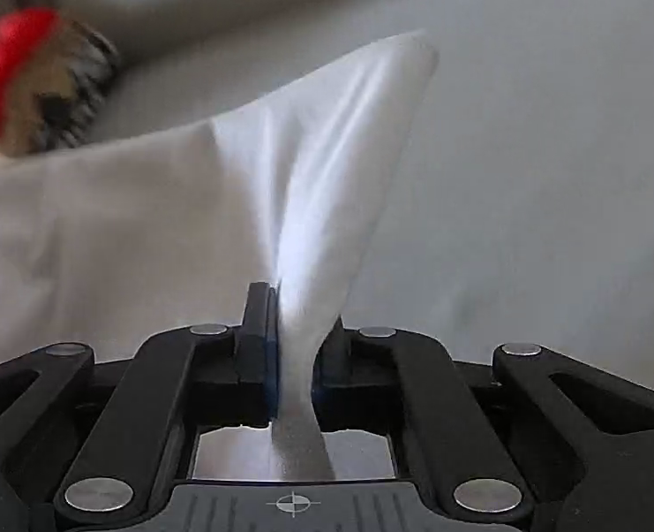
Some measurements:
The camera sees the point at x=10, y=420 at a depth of 7.1 centimeters.
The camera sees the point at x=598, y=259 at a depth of 30.6 centimeters.
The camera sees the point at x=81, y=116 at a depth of 65.3 centimeters.
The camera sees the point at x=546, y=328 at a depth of 29.5 centimeters.
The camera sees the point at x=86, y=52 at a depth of 69.8 centimeters.
